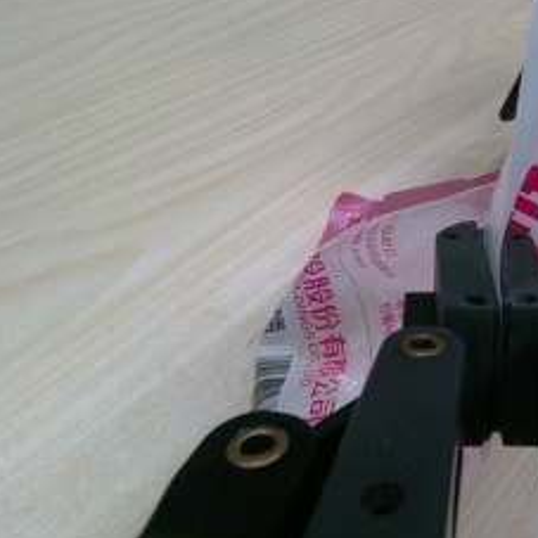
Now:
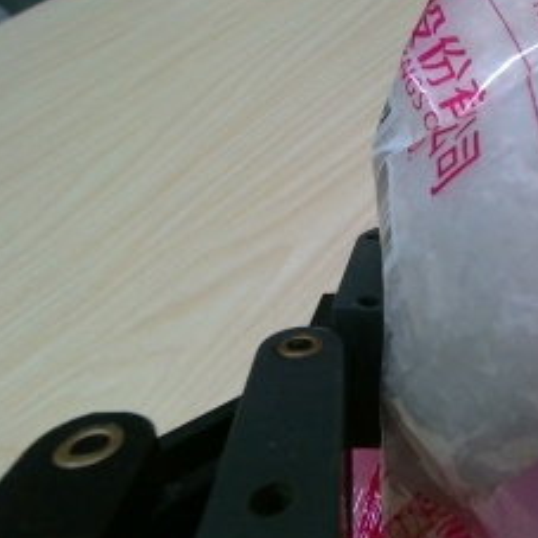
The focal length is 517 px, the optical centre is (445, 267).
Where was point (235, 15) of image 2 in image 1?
out of view
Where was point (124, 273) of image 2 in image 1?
out of view
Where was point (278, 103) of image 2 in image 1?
[145, 83]
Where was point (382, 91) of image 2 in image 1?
[266, 102]
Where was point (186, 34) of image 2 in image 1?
out of view
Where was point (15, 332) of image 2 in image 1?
out of view
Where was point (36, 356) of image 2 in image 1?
out of view
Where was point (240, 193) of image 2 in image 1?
[85, 176]
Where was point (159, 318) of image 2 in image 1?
out of view
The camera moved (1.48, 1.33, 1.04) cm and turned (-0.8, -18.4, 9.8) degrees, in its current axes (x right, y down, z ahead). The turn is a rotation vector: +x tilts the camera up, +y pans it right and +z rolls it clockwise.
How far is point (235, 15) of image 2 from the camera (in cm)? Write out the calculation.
In image 1: out of view, so can't triangulate
Estimated depth ≈ 33.5 cm
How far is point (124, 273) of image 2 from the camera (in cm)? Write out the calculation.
In image 1: out of view, so can't triangulate
Estimated depth ≈ 21.6 cm
